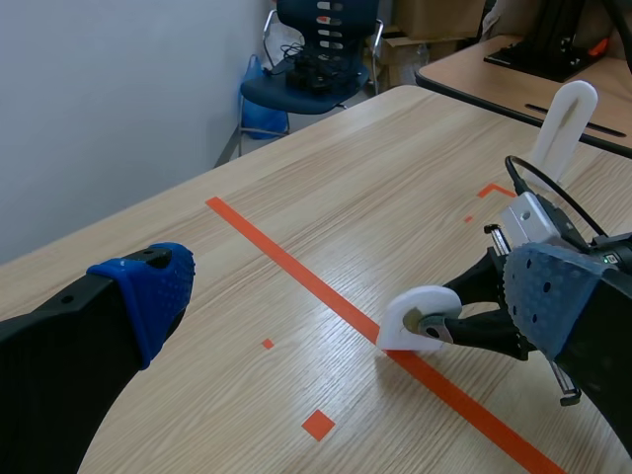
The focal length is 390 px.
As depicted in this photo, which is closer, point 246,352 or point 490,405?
point 490,405

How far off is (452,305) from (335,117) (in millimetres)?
492

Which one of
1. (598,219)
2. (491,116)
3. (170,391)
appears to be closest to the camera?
(170,391)

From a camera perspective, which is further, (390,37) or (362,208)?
(390,37)

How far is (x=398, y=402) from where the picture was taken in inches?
13.02

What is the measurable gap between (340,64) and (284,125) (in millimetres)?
489

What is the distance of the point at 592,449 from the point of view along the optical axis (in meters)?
0.303

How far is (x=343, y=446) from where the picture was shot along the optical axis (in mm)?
305

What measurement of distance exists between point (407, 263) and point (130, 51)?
100.9cm

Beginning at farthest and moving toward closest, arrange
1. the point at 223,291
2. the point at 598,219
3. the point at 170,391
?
the point at 598,219 > the point at 223,291 > the point at 170,391

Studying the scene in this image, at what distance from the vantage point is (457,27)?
6.794 ft

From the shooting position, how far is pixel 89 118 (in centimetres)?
92.1

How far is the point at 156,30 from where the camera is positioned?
3.764 feet

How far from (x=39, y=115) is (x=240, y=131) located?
1271 mm

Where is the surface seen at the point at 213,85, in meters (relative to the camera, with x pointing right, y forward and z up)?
(-0.439, 1.607, 0.664)

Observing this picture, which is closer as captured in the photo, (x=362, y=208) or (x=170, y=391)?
(x=170, y=391)

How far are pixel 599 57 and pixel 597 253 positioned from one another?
0.998 meters

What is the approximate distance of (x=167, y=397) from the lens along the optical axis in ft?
1.096

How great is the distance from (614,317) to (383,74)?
237.8 centimetres

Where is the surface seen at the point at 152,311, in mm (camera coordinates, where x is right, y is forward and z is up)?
(-41, 94, -16)

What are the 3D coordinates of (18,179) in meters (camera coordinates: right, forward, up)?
(-0.589, 0.751, 0.128)

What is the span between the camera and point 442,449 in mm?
303

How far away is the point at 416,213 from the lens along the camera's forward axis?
0.512 meters
